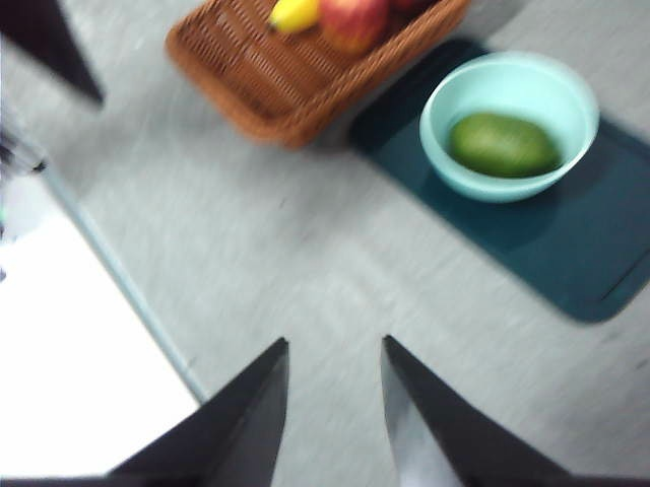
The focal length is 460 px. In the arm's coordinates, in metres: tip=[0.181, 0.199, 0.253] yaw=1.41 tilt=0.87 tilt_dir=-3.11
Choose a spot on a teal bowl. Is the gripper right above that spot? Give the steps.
Teal bowl: pixel (447, 122)
Going straight down, the gripper lands at: (404, 432)
Offset right in the image ≈ 0.053 m
Offset up in the image ≈ 0.239 m
Image right, in the arm's axes = (cos(yaw), sin(yaw)) = (cos(1.41), sin(1.41)) = (0.160, 0.987)
Image up, in the arm's axes = (-sin(yaw), cos(yaw)) = (-0.987, 0.160)
Move = offset right × image right + offset up × image up = 0.053 × (0.160, 0.987) + 0.239 × (-0.987, 0.160) = (-0.227, 0.091) m
Target = tip + move = (0.181, 0.199) + (-0.227, 0.091) = (-0.046, 0.290) m
Length of the move = √((-0.227)² + 0.091²) = 0.245 m
Lined up (within 0.02 m)? 0.245 ≥ 0.02, so no
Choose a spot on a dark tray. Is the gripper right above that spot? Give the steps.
Dark tray: pixel (569, 245)
Going straight down, the gripper lands at: (404, 432)
Offset right in the image ≈ 0.133 m
Offset up in the image ≈ 0.131 m
Image right, in the arm's axes = (cos(yaw), sin(yaw)) = (cos(1.41), sin(1.41)) = (0.160, 0.987)
Image up, in the arm's axes = (-sin(yaw), cos(yaw)) = (-0.987, 0.160)
Move = offset right × image right + offset up × image up = 0.133 × (0.160, 0.987) + 0.131 × (-0.987, 0.160) = (-0.108, 0.152) m
Target = tip + move = (0.181, 0.199) + (-0.108, 0.152) = (0.073, 0.351) m
Length of the move = √((-0.108)² + 0.152²) = 0.186 m
Lined up (within 0.02 m)? 0.186 ≥ 0.02, so no
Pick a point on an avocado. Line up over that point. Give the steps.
Avocado: pixel (505, 145)
Going straight down, the gripper lands at: (404, 432)
Offset right in the image ≈ 0.091 m
Offset up in the image ≈ 0.191 m
Image right, in the arm's axes = (cos(yaw), sin(yaw)) = (cos(1.41), sin(1.41)) = (0.160, 0.987)
Image up, in the arm's axes = (-sin(yaw), cos(yaw)) = (-0.987, 0.160)
Move = offset right × image right + offset up × image up = 0.091 × (0.160, 0.987) + 0.191 × (-0.987, 0.160) = (-0.174, 0.120) m
Target = tip + move = (0.181, 0.199) + (-0.174, 0.120) = (0.007, 0.319) m
Length of the move = √((-0.174)² + 0.120²) = 0.211 m
Lined up before the move (within 0.02 m)? 0.211 ≥ 0.02, so no
